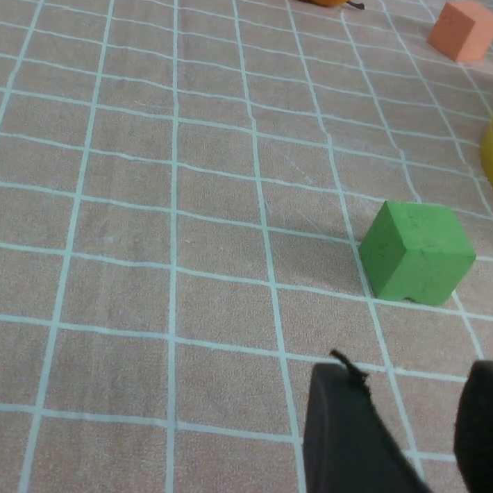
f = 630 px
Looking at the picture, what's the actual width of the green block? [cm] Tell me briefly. Around 5.6cm, I'd say.
